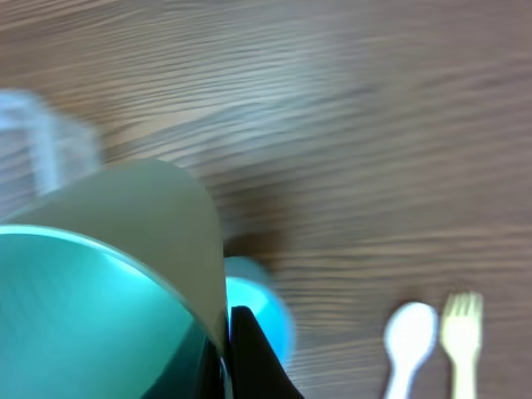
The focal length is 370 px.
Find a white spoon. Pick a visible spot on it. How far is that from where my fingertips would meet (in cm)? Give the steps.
Where the fingertips would meet: at (219, 328), depth ≈ 9.5 cm
White spoon: at (411, 328), depth ≈ 28.2 cm
Ahead = object depth − fingertip depth = 28.2 − 9.5 = 18.7 cm
Right of the fingertips ≈ 14.7 cm
Down from the fingertips ≈ 7.0 cm
Distance = √(ahead² + right² + down²) = √(18.7² + 14.7² + 7.0²) = 24.8 cm
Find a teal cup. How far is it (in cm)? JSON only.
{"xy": [113, 315], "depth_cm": 13.9}
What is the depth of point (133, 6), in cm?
29.1
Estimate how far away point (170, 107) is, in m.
0.296
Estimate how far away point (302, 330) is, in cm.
30.3
